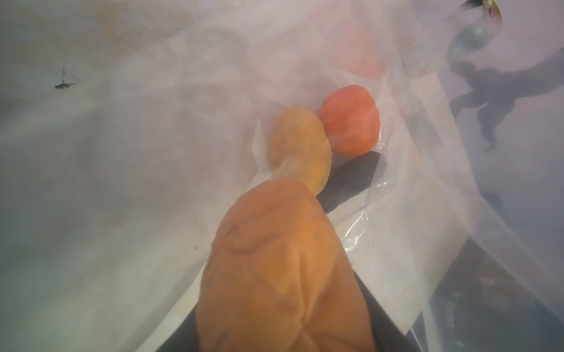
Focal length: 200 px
1. camera to the orange pumpkin at (351, 120) distance pls
[centimetres] Roughly is fine.
21
2. Estimate, in the real 3D scene, the distance from the orange pumpkin at (351, 120) to the tan potato at (300, 144). [centimetres] Roughly is fine.
7
3. If I drew a straight line from point (428, 37) to point (237, 329), how long would it be, in centimetres? Roughly is fine.
43
4. If you stretched a string from point (214, 160) straight to point (68, 80), how long would it be, in centimetres? Roughly is fine.
12
5. What's the camera depth reading for the tan potato at (300, 144), in centimetres? Roughly is fine.
19
6. Point (340, 41) closer than 70 cm to the lens?
Yep.
7. Say which is nearer to the lens: point (359, 33) or point (237, 329).
point (237, 329)
8. For this image, determine the depth of point (68, 80). [centimetres] Roughly is fine.
15
